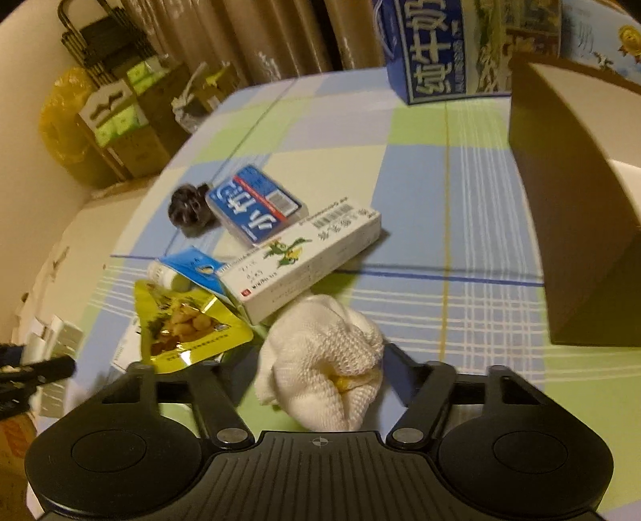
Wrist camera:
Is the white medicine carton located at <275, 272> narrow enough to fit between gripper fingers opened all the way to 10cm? yes
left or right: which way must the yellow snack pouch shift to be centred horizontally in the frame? right
